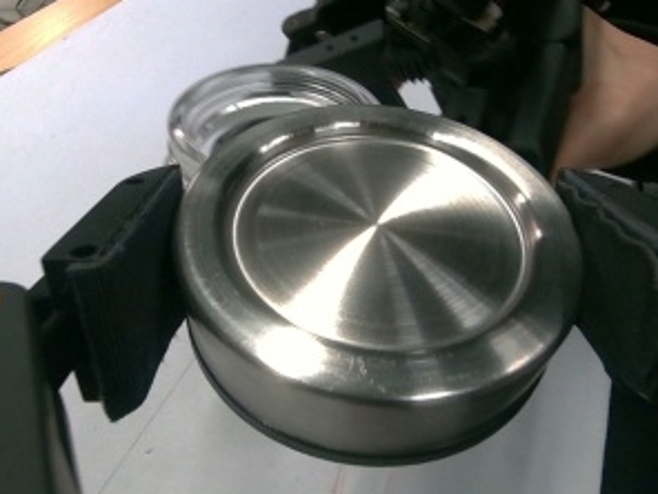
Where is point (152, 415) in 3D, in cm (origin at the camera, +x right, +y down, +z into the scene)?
(-8.6, 8.1, 23.6)

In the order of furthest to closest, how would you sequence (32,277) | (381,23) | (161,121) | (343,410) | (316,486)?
(161,121), (32,277), (316,486), (381,23), (343,410)

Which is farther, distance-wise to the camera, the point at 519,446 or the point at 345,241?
the point at 519,446

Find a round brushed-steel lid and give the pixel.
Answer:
(379, 232)

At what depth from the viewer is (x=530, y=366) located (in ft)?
0.251

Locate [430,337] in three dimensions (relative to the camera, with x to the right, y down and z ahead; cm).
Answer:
(1.7, 1.5, 7.9)

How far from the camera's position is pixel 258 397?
8.1 centimetres

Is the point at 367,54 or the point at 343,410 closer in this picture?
the point at 343,410

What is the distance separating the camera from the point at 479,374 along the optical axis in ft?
0.245

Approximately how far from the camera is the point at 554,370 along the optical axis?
0.827 ft

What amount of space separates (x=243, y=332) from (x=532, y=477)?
0.655ft

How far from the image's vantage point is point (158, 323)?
9.0cm

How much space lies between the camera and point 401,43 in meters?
0.165

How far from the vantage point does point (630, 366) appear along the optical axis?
0.082 m

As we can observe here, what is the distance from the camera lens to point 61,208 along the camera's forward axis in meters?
0.320

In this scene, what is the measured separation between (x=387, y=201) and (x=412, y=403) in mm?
42

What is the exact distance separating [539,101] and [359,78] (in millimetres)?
68

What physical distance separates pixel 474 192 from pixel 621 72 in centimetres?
11.1
